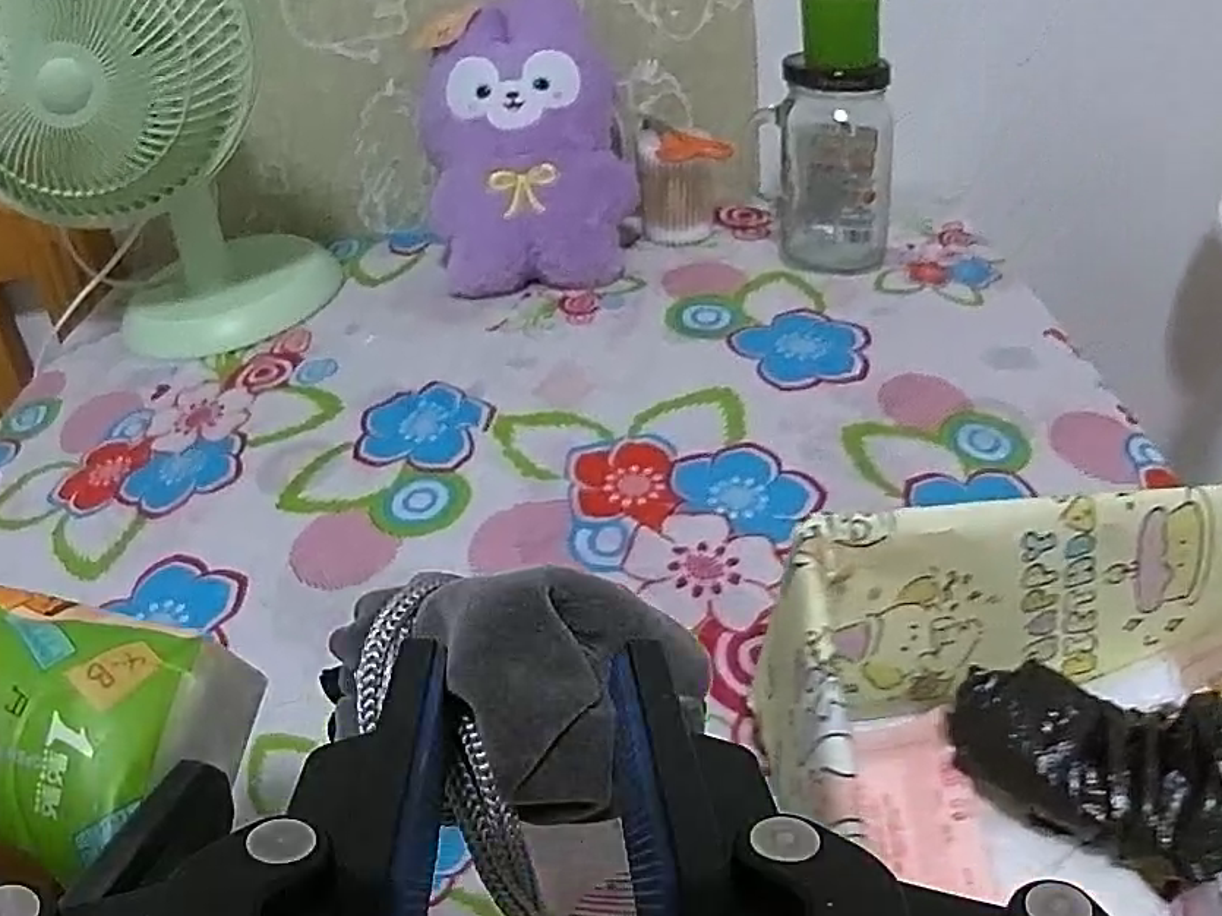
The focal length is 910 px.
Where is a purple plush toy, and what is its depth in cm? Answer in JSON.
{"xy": [530, 201], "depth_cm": 56.4}
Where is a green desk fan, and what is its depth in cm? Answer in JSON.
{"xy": [91, 69], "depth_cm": 42.6}
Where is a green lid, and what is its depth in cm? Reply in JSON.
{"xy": [839, 15], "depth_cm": 48.4}
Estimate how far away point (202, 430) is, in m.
0.503
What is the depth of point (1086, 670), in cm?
25.3
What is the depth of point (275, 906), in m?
0.070
